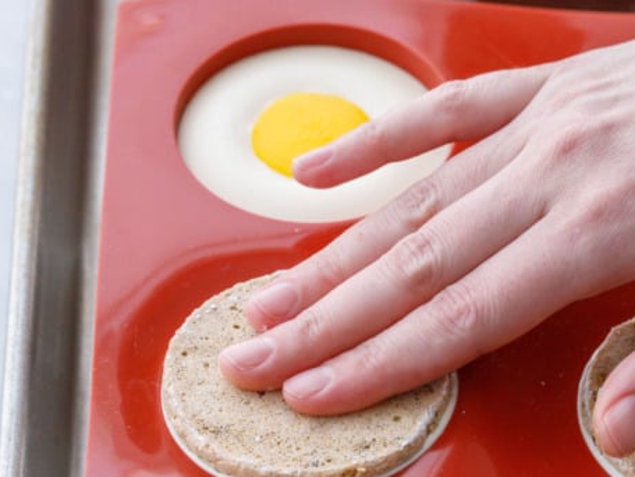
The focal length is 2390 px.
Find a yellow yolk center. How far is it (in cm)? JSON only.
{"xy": [301, 126], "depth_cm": 60.4}
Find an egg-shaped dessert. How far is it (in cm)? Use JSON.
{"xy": [291, 126], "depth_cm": 60.4}
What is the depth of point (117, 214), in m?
0.578
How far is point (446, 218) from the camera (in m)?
0.548
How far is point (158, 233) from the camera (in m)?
0.576
